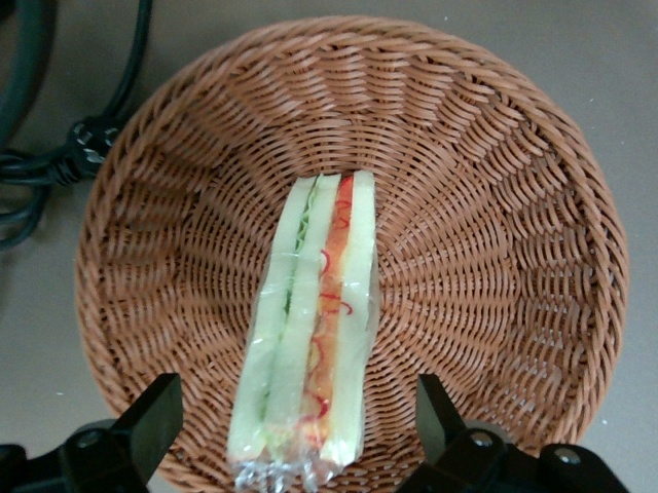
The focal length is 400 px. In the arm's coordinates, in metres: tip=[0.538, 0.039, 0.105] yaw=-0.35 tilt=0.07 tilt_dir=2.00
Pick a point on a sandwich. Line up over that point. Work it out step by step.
Sandwich: at (308, 329)
Where the gripper would land: (302, 379)
Offset right in the picture ≈ 0.002 m
Offset up in the picture ≈ 0.019 m
Picture right, in the arm's axes = (cos(yaw), sin(yaw)) = (cos(-0.35), sin(-0.35)) = (0.939, -0.343)
Picture up, in the arm's axes = (-sin(yaw), cos(yaw)) = (0.343, 0.939)
Move = offset right · picture right + offset up · picture up = 0.002 · (0.939, -0.343) + 0.019 · (0.343, 0.939) = (0.008, 0.017) m
Goal = tip + move = (0.538, 0.039) + (0.008, 0.017) = (0.546, 0.056) m
Distance to move = √(0.008² + 0.017²) = 0.019 m
Lined up before the move (within 0.02 m)? 0.019 < 0.02, so yes
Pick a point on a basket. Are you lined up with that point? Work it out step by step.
Basket: at (494, 205)
Where the gripper would land: (302, 379)
Offset right in the picture ≈ 0.107 m
Offset up in the picture ≈ 0.069 m
Picture right, in the arm's axes = (cos(yaw), sin(yaw)) = (cos(-0.35), sin(-0.35)) = (0.939, -0.343)
Picture up, in the arm's axes = (-sin(yaw), cos(yaw)) = (0.343, 0.939)
Move = offset right · picture right + offset up · picture up = 0.107 · (0.939, -0.343) + 0.069 · (0.343, 0.939) = (0.124, 0.028) m
Goal = tip + move = (0.538, 0.039) + (0.124, 0.028) = (0.662, 0.067) m
Distance to move = √(0.124² + 0.028²) = 0.127 m
Lined up (within 0.02 m)? 0.127 ≥ 0.02, so no
